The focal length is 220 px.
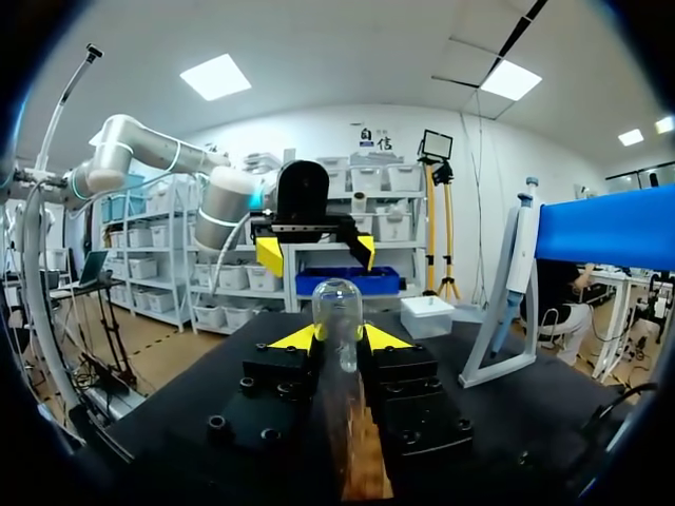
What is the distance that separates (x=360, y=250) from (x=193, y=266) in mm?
2630

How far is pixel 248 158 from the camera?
72.38 inches

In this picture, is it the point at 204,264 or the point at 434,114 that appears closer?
the point at 204,264

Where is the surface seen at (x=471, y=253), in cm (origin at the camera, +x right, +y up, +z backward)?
(147.6, -8.0, -222.4)

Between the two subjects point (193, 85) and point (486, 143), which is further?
point (486, 143)

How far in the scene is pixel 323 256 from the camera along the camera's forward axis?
2342 mm

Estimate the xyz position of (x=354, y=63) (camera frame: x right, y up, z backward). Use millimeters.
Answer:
(122, 1725, -1576)

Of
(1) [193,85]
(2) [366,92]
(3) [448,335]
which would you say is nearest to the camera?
(3) [448,335]

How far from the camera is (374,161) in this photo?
227.9 centimetres

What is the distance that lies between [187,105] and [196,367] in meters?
2.940

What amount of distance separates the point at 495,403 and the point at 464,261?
2.345m

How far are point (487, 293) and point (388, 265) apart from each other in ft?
4.282

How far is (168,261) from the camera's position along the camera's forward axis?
2401mm

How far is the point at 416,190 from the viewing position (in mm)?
1776

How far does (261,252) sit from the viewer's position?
0.202 metres

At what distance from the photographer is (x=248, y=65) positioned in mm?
1443

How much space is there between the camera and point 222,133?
2.418 metres

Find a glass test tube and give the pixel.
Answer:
(338, 316)
